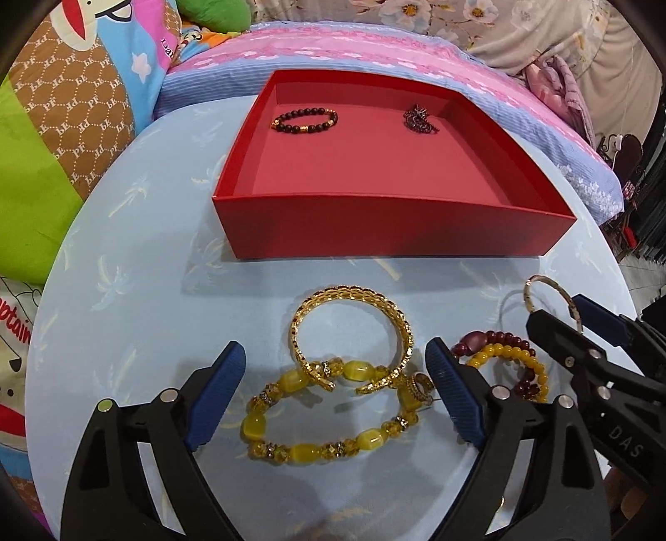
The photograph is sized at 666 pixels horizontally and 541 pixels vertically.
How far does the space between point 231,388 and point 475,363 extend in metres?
0.122

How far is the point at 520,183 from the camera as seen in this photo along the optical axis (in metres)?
0.183

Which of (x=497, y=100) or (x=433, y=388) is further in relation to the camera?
(x=497, y=100)

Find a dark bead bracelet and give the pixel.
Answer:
[305,121]

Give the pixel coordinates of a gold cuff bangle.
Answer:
[354,333]

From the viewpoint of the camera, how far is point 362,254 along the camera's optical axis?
0.149 meters

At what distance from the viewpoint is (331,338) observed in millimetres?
126

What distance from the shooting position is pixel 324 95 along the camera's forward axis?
0.260m

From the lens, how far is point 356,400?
11.1 cm

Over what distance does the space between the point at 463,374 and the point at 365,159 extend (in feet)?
0.612

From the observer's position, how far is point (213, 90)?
30.3 centimetres

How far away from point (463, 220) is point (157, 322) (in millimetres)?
181

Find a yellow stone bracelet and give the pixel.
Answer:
(329, 420)

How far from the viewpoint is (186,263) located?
0.465 ft

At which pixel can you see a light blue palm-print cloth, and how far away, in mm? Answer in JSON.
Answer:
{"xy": [137, 291], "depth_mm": 128}

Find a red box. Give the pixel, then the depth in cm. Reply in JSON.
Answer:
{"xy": [391, 225], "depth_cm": 12.6}

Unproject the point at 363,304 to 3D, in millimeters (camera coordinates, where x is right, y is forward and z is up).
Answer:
(16, 137, -19)

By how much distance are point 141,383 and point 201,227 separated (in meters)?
0.109

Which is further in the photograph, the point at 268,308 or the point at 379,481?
the point at 268,308

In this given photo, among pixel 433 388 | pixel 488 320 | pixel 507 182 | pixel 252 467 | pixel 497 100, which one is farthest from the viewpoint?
pixel 497 100

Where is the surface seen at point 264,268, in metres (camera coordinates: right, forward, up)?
(-0.040, 0.144, 0.001)

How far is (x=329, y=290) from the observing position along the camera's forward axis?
0.133 m
